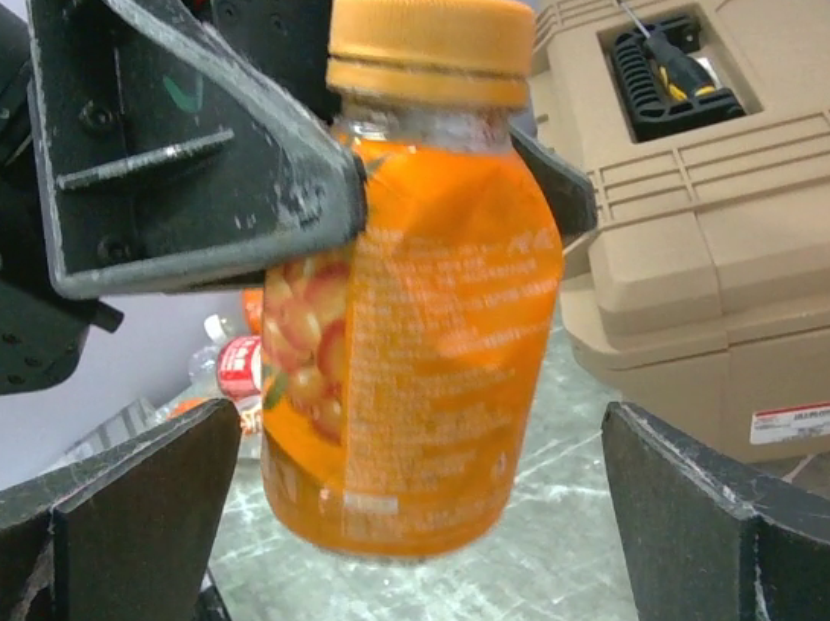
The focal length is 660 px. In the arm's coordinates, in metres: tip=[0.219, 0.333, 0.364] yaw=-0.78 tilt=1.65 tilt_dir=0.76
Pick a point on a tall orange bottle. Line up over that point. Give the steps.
Tall orange bottle: pixel (408, 314)
Where the gripper would land: (420, 416)
Error right in the picture ≈ 0.011 m
Error up in the picture ≈ -0.004 m
Picture right, in the arm's axes = (cos(yaw), sin(yaw)) = (cos(-0.78), sin(-0.78)) = (0.711, -0.703)
Picture up, in the arm's axes = (-sin(yaw), cos(yaw)) = (0.703, 0.711)
Move = error right × picture right + error up × picture up = 0.011 × (0.711, -0.703) + (-0.004) × (0.703, 0.711) = (0.005, -0.011) m
Goal = tip + move = (0.219, 0.333) + (0.005, -0.011) = (0.224, 0.322) m
Distance to move = √(0.005² + (-0.011)²) = 0.012 m
Lined up before moving (within 0.02 m)? 0.012 < 0.02, so yes
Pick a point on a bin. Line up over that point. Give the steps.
Bin: pixel (812, 261)
Where the gripper would land: (420, 416)
Error right in the picture ≈ 0.147 m
Error up in the picture ≈ 0.161 m
Picture right, in the arm's axes = (cos(yaw), sin(yaw)) = (cos(-0.78), sin(-0.78)) = (0.711, -0.703)
Picture up, in the arm's axes = (-sin(yaw), cos(yaw)) = (0.703, 0.711)
Move = error right × picture right + error up × picture up = 0.147 × (0.711, -0.703) + 0.161 × (0.703, 0.711) = (0.218, 0.011) m
Goal = tip + move = (0.219, 0.333) + (0.218, 0.011) = (0.437, 0.344) m
Distance to move = √(0.218² + 0.011²) = 0.218 m
Lined up before moving (within 0.02 m)? 0.218 ≥ 0.02, so no
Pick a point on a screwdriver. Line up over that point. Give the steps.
Screwdriver: pixel (683, 73)
Where the gripper would land: (420, 416)
Error right in the picture ≈ 0.131 m
Error up in the picture ≈ 0.342 m
Picture right, in the arm's axes = (cos(yaw), sin(yaw)) = (cos(-0.78), sin(-0.78)) = (0.711, -0.703)
Picture up, in the arm's axes = (-sin(yaw), cos(yaw)) = (0.703, 0.711)
Move = error right × picture right + error up × picture up = 0.131 × (0.711, -0.703) + 0.342 × (0.703, 0.711) = (0.334, 0.151) m
Goal = tip + move = (0.219, 0.333) + (0.334, 0.151) = (0.553, 0.484) m
Distance to move = √(0.334² + 0.151²) = 0.367 m
Lined up before moving (within 0.02 m)? 0.367 ≥ 0.02, so no
